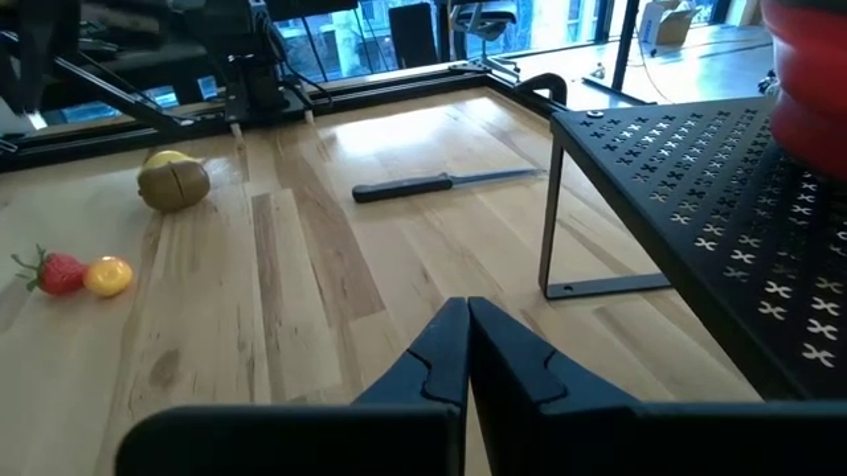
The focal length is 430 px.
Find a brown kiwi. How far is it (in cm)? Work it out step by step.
Location: (174, 188)
Endpoints: (168, 162), (180, 210)
Size in the image = √((180 - 168)² + (210 - 162)²) = 49 px
Real size ≈ 5.1 cm
Depth = focal length · real size / size in the image = 430 · 5.1 / 49 = 44.8 cm
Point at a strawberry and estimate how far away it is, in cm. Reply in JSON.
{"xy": [53, 270], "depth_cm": 34.2}
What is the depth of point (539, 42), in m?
3.657
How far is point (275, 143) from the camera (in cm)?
59.9
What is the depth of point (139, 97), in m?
0.610
